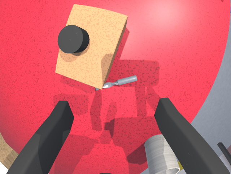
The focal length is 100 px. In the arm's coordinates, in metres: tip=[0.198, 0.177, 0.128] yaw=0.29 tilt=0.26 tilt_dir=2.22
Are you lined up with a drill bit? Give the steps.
Drill bit: at (120, 82)
Where the gripper would land: (118, 77)
Offset right in the picture ≈ 0.003 m
Offset up in the picture ≈ -0.006 m
Picture right, in the arm's axes = (cos(yaw), sin(yaw)) = (cos(0.29), sin(0.29)) = (0.958, 0.286)
Picture up, in the arm's axes = (-sin(yaw), cos(yaw)) = (-0.286, 0.958)
Move = offset right × picture right + offset up × picture up = 0.003 × (0.958, 0.286) + (-0.006) × (-0.286, 0.958) = (0.005, -0.005) m
Goal = tip + move = (0.198, 0.177) + (0.005, -0.005) = (0.203, 0.172) m
Length of the move = √(0.005² + (-0.005)²) = 0.007 m
Lined up (within 0.02 m)? 0.007 < 0.02, so yes
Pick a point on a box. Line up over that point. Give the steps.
Box: at (98, 47)
Where the gripper would land: (118, 77)
Offset right in the picture ≈ -0.021 m
Offset up in the picture ≈ 0.054 m
Picture right, in the arm's axes = (cos(yaw), sin(yaw)) = (cos(0.29), sin(0.29)) = (0.958, 0.286)
Picture up, in the arm's axes = (-sin(yaw), cos(yaw)) = (-0.286, 0.958)
Move = offset right × picture right + offset up × picture up = -0.021 × (0.958, 0.286) + 0.054 × (-0.286, 0.958) = (-0.036, 0.046) m
Goal = tip + move = (0.198, 0.177) + (-0.036, 0.046) = (0.162, 0.223) m
Length of the move = √((-0.036)² + 0.046²) = 0.058 m
Lined up before the move (within 0.02 m)? 0.058 ≥ 0.02, so no
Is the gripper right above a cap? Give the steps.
Cap: at (73, 39)
Where the gripper would land: (118, 77)
Offset right in the picture ≈ -0.043 m
Offset up in the picture ≈ 0.064 m
Picture right, in the arm's axes = (cos(yaw), sin(yaw)) = (cos(0.29), sin(0.29)) = (0.958, 0.286)
Picture up, in the arm's axes = (-sin(yaw), cos(yaw)) = (-0.286, 0.958)
Move = offset right × picture right + offset up × picture up = -0.043 × (0.958, 0.286) + 0.064 × (-0.286, 0.958) = (-0.059, 0.049) m
Goal = tip + move = (0.198, 0.177) + (-0.059, 0.049) = (0.139, 0.226) m
Length of the move = √((-0.059)² + 0.049²) = 0.077 m
Lined up (within 0.02 m)? 0.077 ≥ 0.02, so no
